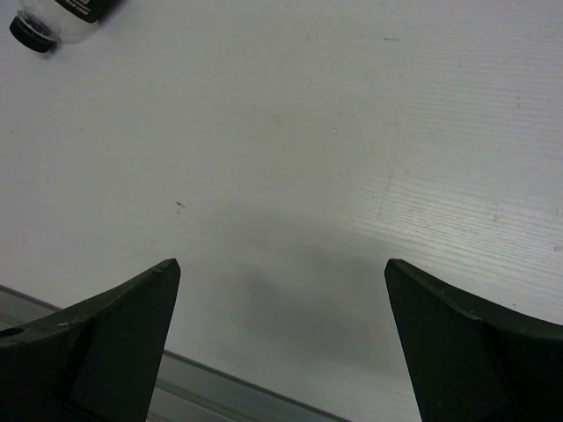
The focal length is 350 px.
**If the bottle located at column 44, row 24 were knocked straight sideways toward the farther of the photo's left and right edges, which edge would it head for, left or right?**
right

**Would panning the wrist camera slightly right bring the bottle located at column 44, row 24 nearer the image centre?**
no

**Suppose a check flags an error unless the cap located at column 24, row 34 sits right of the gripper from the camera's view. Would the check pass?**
no

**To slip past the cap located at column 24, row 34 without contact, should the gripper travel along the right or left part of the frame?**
right

